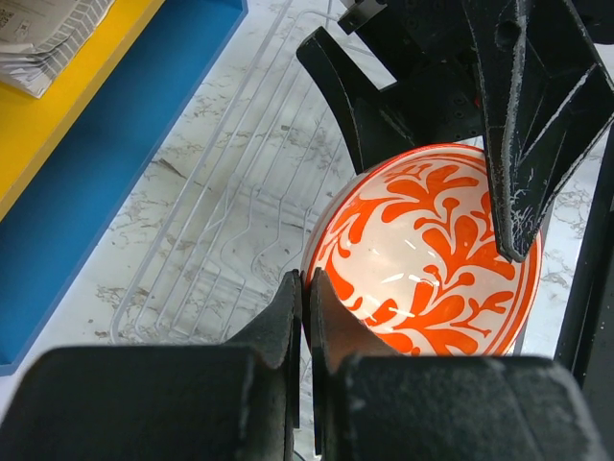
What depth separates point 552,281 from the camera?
43.2 centimetres

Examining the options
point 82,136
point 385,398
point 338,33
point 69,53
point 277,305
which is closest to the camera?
point 385,398

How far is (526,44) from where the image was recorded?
0.144 m

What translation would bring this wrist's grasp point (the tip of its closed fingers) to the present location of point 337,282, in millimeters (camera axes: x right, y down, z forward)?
(13, 5, 26)

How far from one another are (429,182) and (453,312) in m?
0.069

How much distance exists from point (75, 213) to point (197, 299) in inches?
6.47

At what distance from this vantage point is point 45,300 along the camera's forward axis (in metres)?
0.384

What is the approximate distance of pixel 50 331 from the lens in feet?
1.264

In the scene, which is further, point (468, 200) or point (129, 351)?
point (468, 200)

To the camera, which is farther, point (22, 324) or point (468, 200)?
point (22, 324)

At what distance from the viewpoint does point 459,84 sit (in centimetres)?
19.2

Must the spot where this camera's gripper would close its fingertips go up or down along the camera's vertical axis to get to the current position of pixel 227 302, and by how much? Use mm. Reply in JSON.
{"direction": "down", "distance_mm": 56}

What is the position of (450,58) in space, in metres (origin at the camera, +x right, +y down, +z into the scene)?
(0.067, -0.084, 0.181)

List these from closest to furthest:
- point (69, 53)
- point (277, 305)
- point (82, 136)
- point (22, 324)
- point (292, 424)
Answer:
1. point (292, 424)
2. point (277, 305)
3. point (69, 53)
4. point (22, 324)
5. point (82, 136)

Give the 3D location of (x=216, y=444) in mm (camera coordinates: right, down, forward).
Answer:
(-8, 17, 30)

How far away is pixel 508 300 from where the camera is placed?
0.577 ft

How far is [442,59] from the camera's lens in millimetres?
183

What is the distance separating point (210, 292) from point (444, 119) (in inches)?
11.56

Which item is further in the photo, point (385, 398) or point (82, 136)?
point (82, 136)

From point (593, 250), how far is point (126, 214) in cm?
55.1

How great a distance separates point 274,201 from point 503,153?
12.63 inches

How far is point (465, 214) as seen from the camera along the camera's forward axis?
0.180m

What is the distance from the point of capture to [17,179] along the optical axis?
281 millimetres

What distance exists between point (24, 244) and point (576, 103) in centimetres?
48.5

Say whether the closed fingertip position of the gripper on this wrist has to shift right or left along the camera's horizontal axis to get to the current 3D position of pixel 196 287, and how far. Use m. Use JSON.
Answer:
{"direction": "left", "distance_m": 0.124}

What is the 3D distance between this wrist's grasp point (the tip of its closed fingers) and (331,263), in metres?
0.025

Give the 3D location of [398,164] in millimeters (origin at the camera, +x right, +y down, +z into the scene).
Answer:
(34, -27, 150)
